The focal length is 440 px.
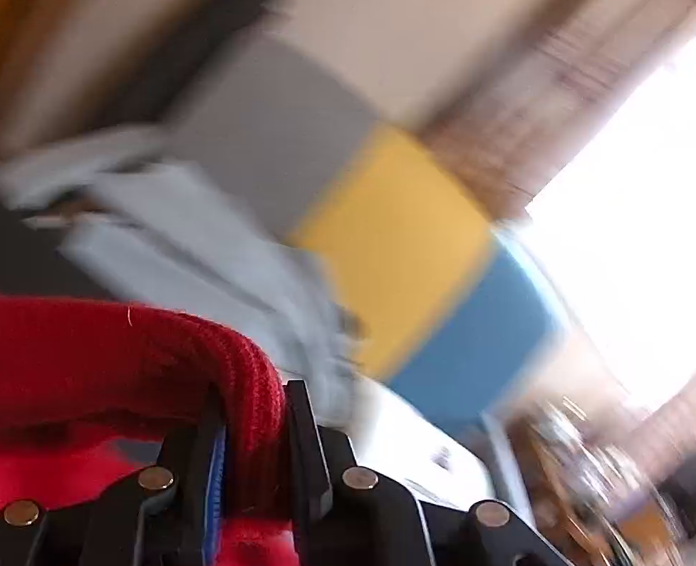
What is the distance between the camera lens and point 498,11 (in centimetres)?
102.9

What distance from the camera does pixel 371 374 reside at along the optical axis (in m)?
1.036

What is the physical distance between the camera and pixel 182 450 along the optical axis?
3.26 inches

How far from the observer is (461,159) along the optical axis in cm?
108.3

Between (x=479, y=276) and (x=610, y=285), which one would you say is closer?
(x=479, y=276)

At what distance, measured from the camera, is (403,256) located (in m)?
0.984

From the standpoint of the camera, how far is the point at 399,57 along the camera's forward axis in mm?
1064

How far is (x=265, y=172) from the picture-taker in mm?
886

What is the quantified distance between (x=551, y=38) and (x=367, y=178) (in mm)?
679

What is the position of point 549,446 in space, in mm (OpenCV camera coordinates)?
(775, 592, 1430)

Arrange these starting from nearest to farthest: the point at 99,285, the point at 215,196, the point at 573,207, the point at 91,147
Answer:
the point at 99,285
the point at 91,147
the point at 215,196
the point at 573,207

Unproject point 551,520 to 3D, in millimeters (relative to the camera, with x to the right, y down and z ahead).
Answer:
(733, 784, 1221)

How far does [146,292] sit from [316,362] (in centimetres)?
33.8

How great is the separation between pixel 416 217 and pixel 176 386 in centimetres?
90.5

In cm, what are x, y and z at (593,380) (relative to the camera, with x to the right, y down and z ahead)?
(101.8, 38.5, 155.2)

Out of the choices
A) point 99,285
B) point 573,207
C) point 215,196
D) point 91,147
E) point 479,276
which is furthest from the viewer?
point 573,207

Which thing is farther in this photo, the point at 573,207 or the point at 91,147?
the point at 573,207

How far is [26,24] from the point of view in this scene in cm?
71.5

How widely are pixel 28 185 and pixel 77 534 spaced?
546 mm

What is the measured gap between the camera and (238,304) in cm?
67.1

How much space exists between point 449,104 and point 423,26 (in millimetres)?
225

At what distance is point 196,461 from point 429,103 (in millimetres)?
1196
